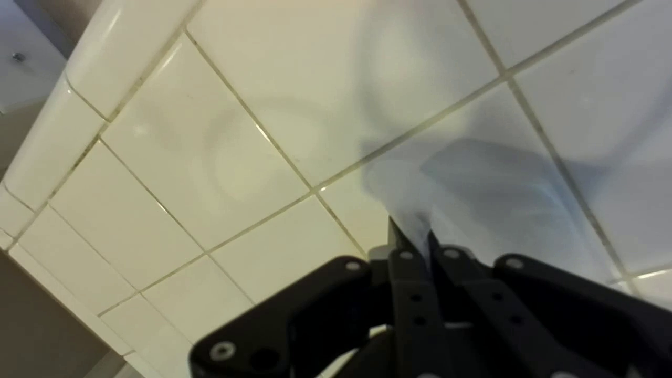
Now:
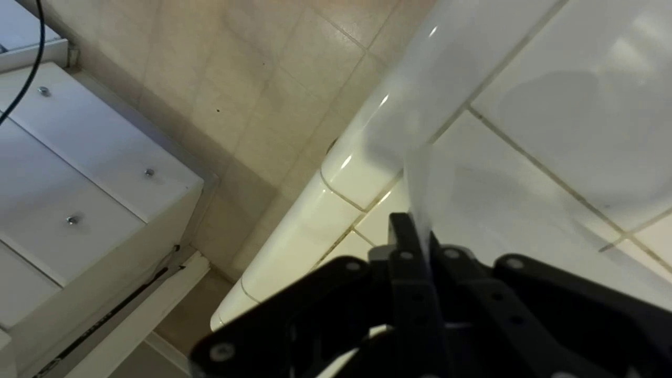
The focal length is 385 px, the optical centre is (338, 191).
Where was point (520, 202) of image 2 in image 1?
[234, 140]
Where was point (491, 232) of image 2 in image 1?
[214, 166]
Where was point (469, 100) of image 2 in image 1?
[186, 21]
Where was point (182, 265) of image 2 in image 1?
hidden
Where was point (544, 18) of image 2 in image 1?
out of view
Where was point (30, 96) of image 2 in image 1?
out of view
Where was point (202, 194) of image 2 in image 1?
hidden
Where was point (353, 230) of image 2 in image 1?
[100, 139]
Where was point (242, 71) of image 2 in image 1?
out of view
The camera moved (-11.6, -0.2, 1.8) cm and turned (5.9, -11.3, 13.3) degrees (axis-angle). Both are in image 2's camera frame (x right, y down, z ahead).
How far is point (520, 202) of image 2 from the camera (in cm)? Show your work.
Same point in image 1: (234, 140)
Lens distortion: small
Corrected for the turn = (234, 140) rotated by (-5.9, 11.3, -13.3) degrees = (308, 196)
Parallax in x = 308 − 520 = -212 px
Pixels from centre = 308 − 338 = -30 px
Depth = (focal length × move right − pixels from centre × move ahead) ÷ parallax = (385 × (-11.6) − (-30) × 1.8) ÷ (-212) = (-4466 − (-54)) ÷ (-212) = -4412 ÷ (-212) = 20.8 cm
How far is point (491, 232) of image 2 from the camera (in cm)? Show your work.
Same point in image 1: (214, 166)
Lens distortion: small
Corrected for the turn = (214, 166) rotated by (-5.9, 11.3, -13.3) degrees = (295, 225)
Parallax in x = 295 − 491 = -196 px
Pixels from centre = 295 − 338 = -43 px
Depth = (focal length × move right − pixels from centre × move ahead) ÷ parallax = (385 × (-11.6) − (-43) × 1.8) ÷ (-196) = (-4466 − (-77.4)) ÷ (-196) = -4388.6 ÷ (-196) = 22.4 cm
